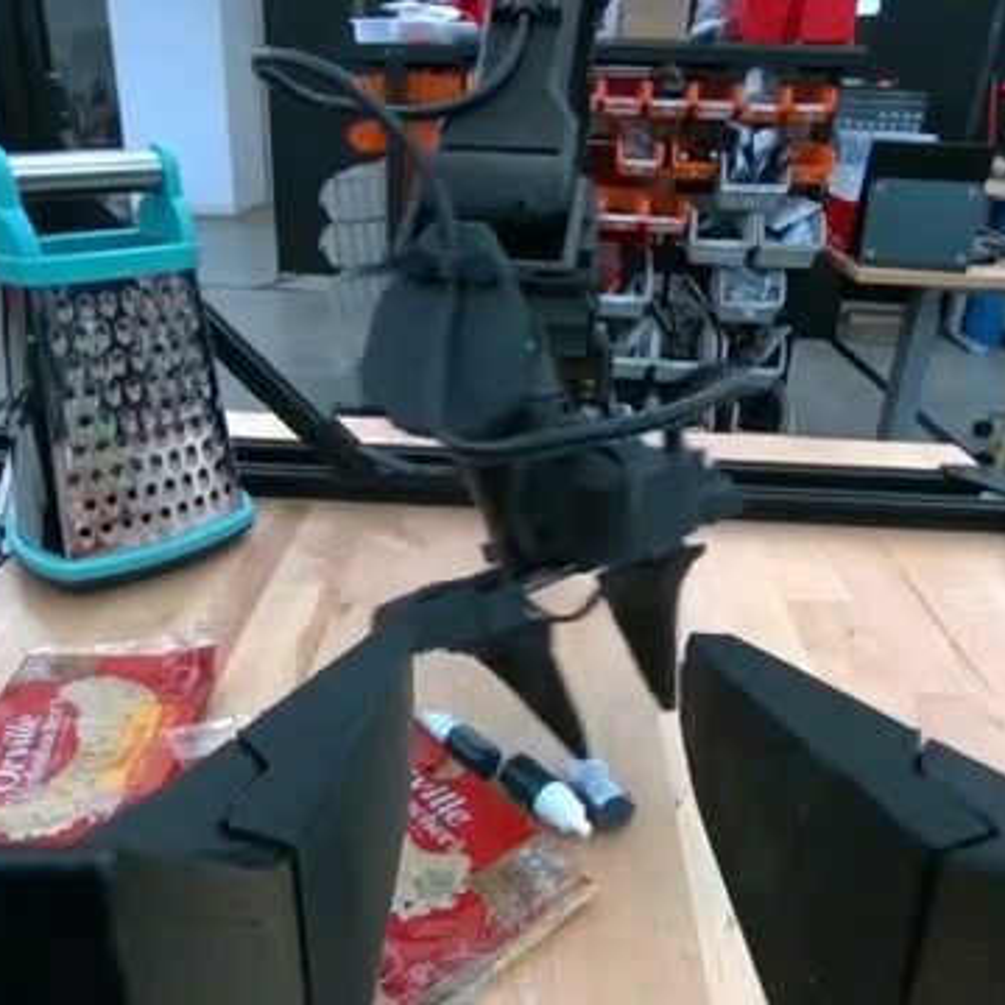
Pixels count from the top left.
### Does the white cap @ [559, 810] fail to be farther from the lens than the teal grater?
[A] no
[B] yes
B

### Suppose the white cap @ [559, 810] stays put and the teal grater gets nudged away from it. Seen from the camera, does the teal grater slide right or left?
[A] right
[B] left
B

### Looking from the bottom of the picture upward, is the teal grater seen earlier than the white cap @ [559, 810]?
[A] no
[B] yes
A

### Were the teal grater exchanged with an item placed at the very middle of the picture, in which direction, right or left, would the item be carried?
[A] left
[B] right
A

